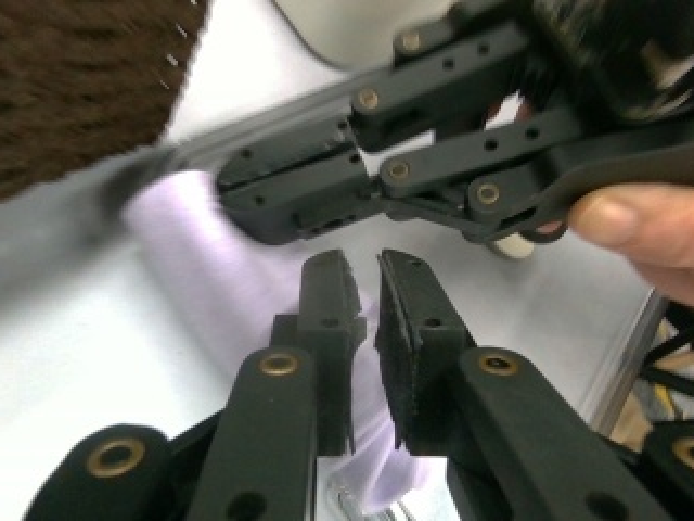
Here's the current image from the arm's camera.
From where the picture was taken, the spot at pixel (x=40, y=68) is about 10.0 centimetres away.
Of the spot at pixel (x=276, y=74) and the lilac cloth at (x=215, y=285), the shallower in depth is the lilac cloth at (x=215, y=285).
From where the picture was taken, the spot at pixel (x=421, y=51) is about 13.2 centimetres away.
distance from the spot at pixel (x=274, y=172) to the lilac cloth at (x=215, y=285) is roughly 3.4 centimetres
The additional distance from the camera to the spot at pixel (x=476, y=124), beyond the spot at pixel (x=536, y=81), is 2.1 centimetres.
